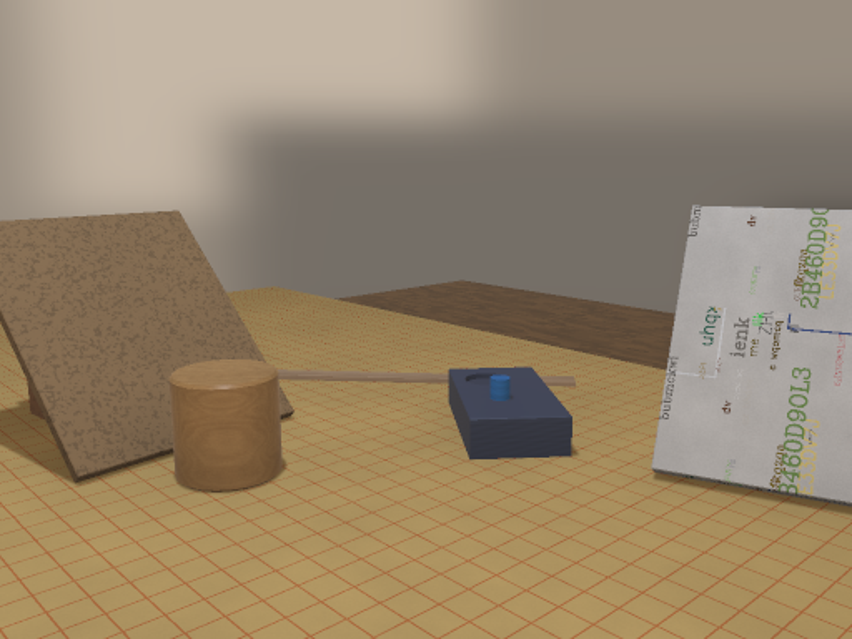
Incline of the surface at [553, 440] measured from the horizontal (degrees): 90
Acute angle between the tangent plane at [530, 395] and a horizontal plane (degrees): 0
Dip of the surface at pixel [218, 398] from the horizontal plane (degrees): 89
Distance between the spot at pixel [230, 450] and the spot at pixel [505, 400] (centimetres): 14.5
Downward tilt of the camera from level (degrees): 12
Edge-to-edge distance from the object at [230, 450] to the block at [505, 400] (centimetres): 9.1
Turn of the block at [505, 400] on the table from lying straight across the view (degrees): 85
